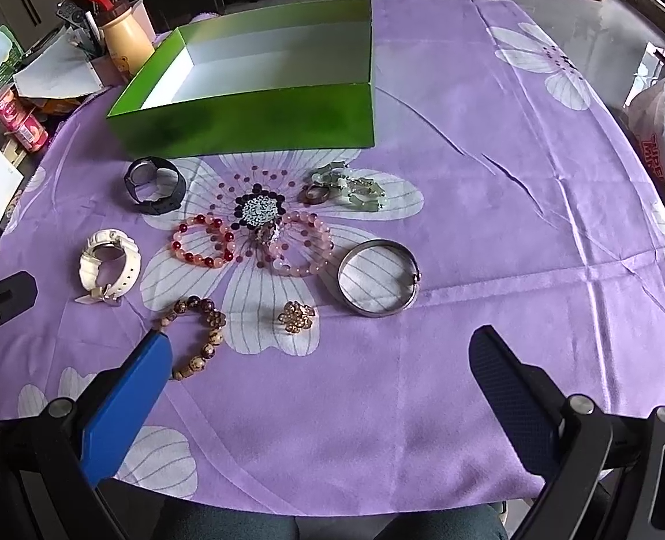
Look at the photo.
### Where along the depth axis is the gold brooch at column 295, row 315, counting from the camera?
23.8 cm

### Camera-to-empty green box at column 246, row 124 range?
29.7 cm

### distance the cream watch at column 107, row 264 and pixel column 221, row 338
15.2 cm

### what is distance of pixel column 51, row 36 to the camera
42.1 cm

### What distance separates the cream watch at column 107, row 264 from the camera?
29.2 cm

